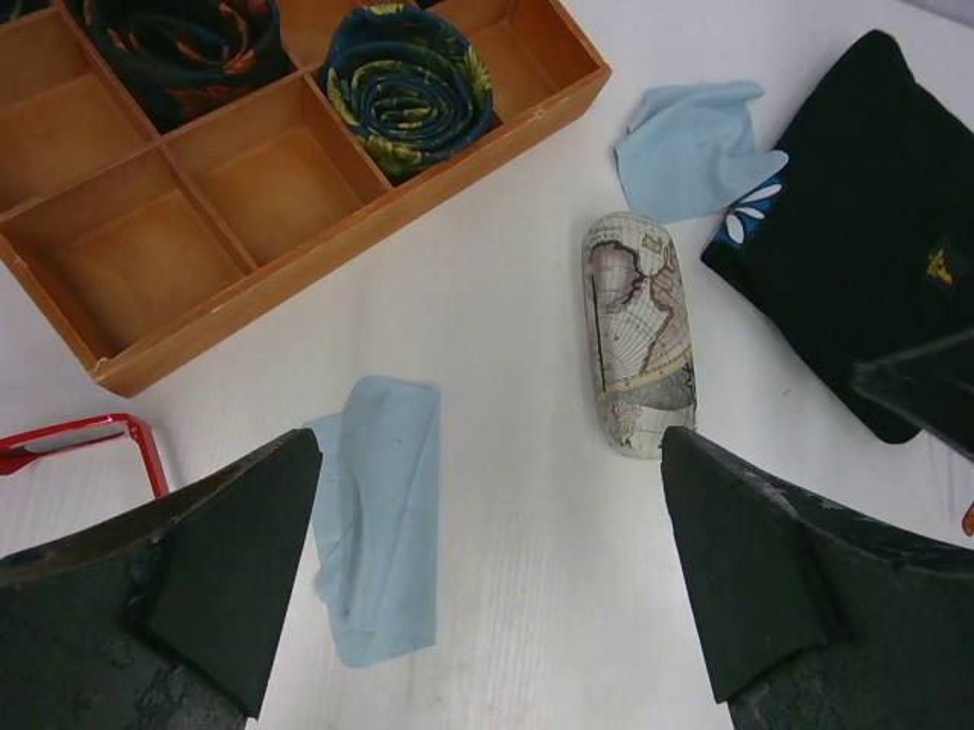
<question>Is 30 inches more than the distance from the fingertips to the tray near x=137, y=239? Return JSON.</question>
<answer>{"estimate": true}</answer>
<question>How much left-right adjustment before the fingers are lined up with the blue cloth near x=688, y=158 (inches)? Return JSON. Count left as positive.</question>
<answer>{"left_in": -5.7}</answer>
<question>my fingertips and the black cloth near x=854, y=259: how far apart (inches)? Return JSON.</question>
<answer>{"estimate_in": 15.8}</answer>
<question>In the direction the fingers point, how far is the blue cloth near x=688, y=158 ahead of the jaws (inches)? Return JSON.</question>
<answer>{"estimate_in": 12.2}</answer>
